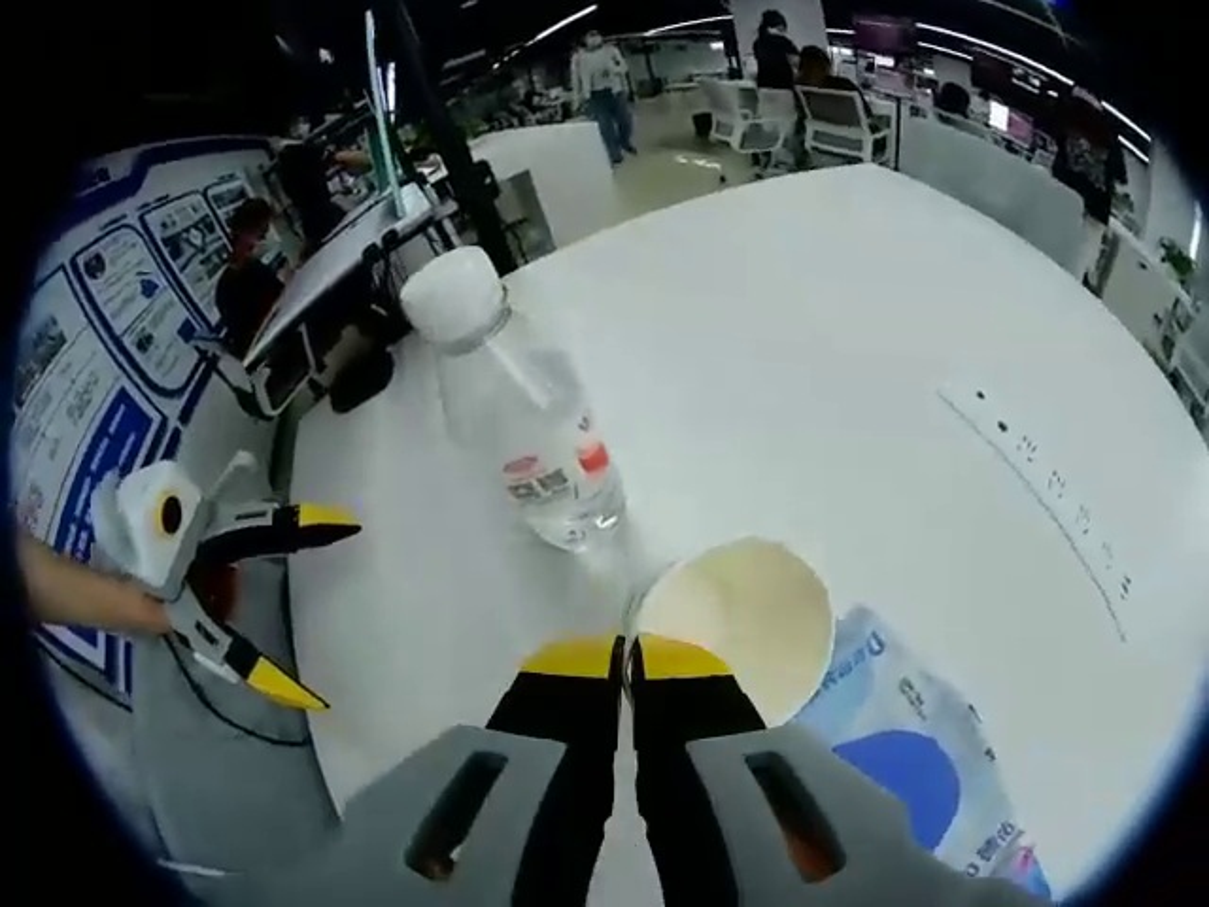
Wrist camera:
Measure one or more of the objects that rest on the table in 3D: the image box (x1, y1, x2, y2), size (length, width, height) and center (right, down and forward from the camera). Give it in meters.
1. clear plastic bottle: [400, 246, 625, 550]; [0.049, 0.029, 0.176]; [-0.025, 0.001, 0.170] m

